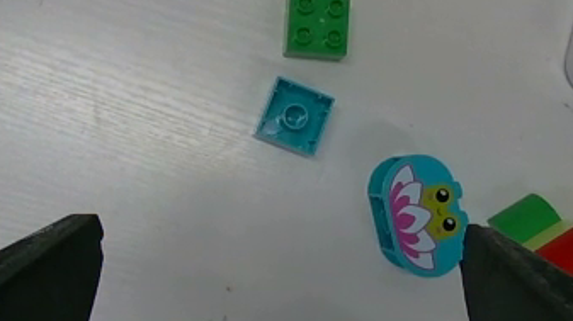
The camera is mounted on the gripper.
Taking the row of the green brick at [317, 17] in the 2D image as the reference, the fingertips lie below it.
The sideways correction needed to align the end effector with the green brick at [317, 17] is 0.011 meters to the right.
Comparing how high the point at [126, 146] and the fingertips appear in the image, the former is higher.
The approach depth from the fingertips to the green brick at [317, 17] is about 0.193 meters.
